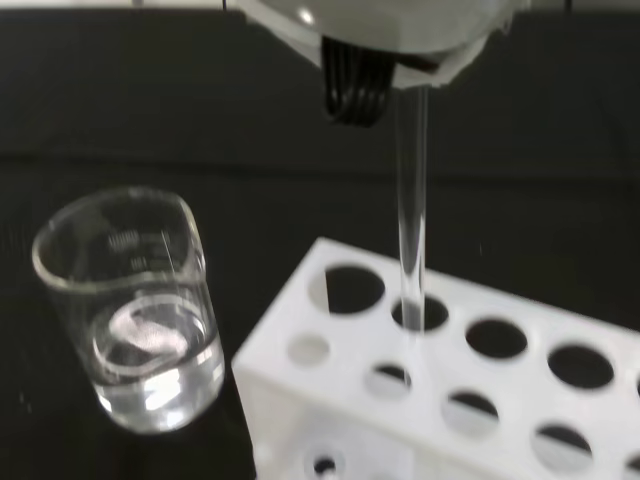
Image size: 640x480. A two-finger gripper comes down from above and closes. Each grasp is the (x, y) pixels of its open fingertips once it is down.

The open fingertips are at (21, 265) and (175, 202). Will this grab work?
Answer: No

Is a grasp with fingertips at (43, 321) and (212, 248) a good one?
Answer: Yes

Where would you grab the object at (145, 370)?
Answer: [[31, 319], [225, 251]]

